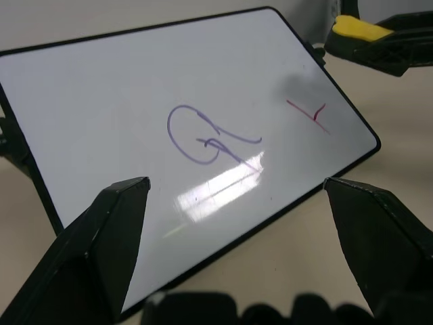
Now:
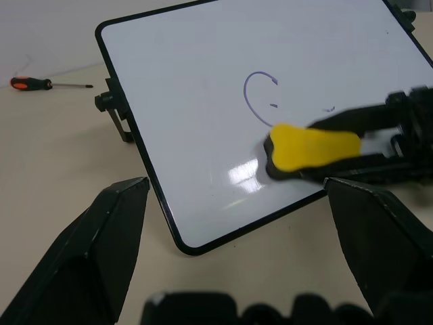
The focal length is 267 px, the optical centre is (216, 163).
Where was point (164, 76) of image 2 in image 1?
[74, 114]
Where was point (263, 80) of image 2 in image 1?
[188, 114]
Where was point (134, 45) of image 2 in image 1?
[37, 78]
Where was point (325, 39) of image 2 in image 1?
[247, 72]
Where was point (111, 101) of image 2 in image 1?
[5, 145]
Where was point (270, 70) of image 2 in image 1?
[194, 104]
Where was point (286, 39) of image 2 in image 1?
[210, 72]
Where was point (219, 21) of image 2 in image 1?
[138, 53]
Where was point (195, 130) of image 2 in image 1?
[113, 173]
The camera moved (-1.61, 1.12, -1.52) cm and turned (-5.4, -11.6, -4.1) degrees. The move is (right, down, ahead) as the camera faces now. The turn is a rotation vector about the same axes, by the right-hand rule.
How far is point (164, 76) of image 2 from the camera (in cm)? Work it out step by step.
Same point in image 1: (74, 114)
Lens distortion: small
Without the rotation = (74, 114) rotated by (5.4, 11.6, 4.1) degrees = (139, 85)
Shift in x = 139 - 164 = -25 px
Pixels from centre = 139 - 216 = -77 px
Depth = (focal length × move right - pixels from centre × move ahead) / shift = (267 × (-1.61) - (-77) × (-1.52)) / (-25) = (-429.87 - 117.04) / (-25) = -546.91 / (-25) = 21.9 cm
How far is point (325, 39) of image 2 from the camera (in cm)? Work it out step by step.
Same point in image 1: (247, 72)
Lens distortion: small
Without the rotation = (247, 72) rotated by (5.4, 11.6, 4.1) degrees = (314, 42)
Shift in x = 314 - 325 = -11 px
Pixels from centre = 314 - 216 = 98 px
Depth = (focal length × move right - pixels from centre × move ahead) / shift = (267 × (-1.61) - 98 × (-1.52)) / (-11) = (-429.87 - (-148.96)) / (-11) = -280.91 / (-11) = 25.5 cm
